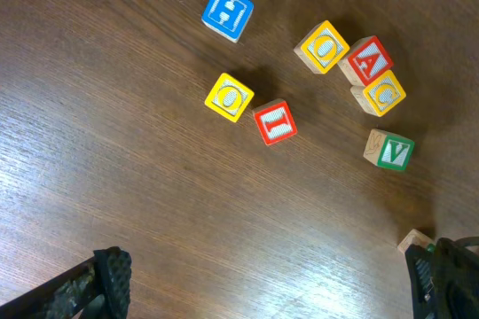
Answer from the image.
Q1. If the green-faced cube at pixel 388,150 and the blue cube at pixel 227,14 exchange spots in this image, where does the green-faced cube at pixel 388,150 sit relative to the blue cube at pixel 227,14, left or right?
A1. left

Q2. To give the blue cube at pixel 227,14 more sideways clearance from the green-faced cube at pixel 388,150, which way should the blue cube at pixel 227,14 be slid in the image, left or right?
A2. left

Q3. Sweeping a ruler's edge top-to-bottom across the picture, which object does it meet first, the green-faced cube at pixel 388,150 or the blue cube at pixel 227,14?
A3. the blue cube

